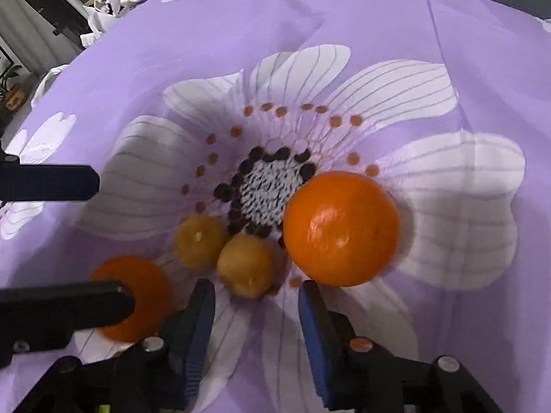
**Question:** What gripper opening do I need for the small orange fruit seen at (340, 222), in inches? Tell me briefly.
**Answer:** Close to 1.7 in.

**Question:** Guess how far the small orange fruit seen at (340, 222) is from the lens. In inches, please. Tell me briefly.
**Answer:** 3.9 in from the camera.

